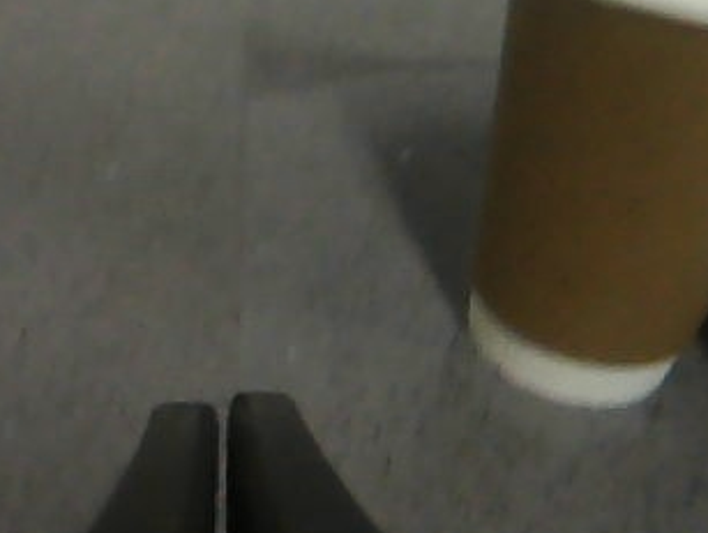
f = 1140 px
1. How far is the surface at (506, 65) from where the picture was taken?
Approx. 30 cm
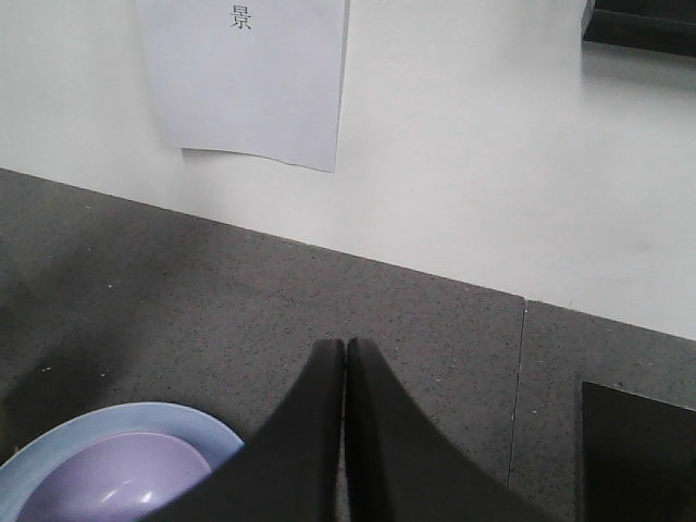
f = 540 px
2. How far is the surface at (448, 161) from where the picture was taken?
Approx. 56 cm
